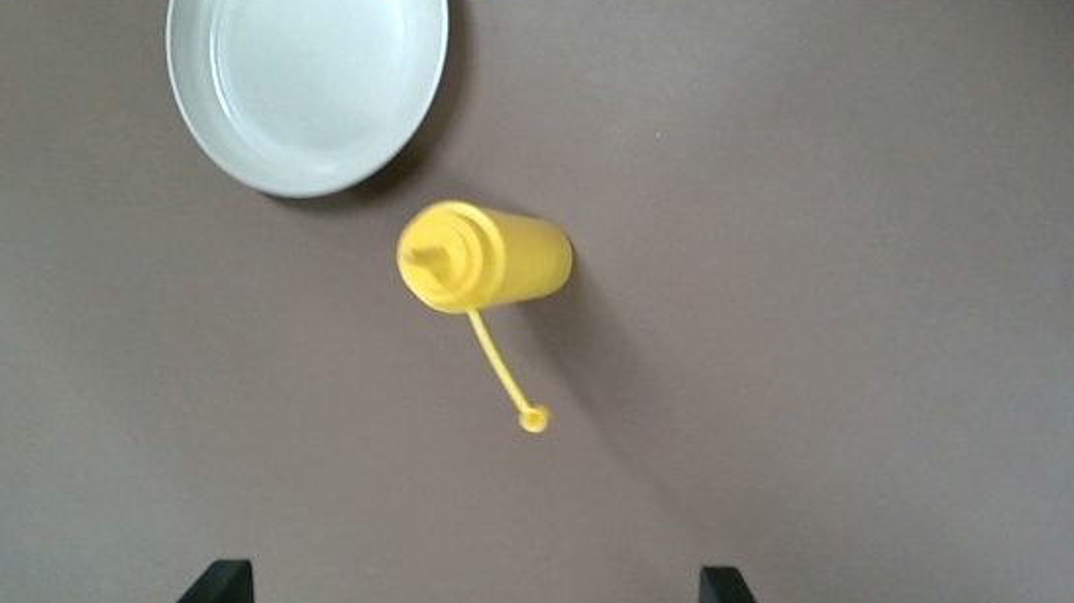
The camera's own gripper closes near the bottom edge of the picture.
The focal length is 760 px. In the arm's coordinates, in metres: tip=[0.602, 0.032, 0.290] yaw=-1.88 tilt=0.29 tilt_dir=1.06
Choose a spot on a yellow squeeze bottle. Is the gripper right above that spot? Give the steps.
Yellow squeeze bottle: pixel (470, 258)
Going straight down, the gripper lands at: (650, 377)
Gap right in the picture ≈ -0.059 m
Gap up in the picture ≈ 0.070 m
Picture right, in the arm's axes = (cos(yaw), sin(yaw)) = (cos(-1.88), sin(-1.88)) = (-0.304, -0.953)
Picture up, in the arm's axes = (-sin(yaw), cos(yaw)) = (0.953, -0.304)
Move = gap right × picture right + gap up × picture up = -0.059 × (-0.304, -0.953) + 0.070 × (0.953, -0.304) = (0.085, 0.035) m
Target = tip + move = (0.602, 0.032) + (0.085, 0.035) = (0.687, 0.067) m
Length of the move = √(0.085² + 0.035²) = 0.092 m
Lined up (within 0.02 m)? 0.092 ≥ 0.02, so no
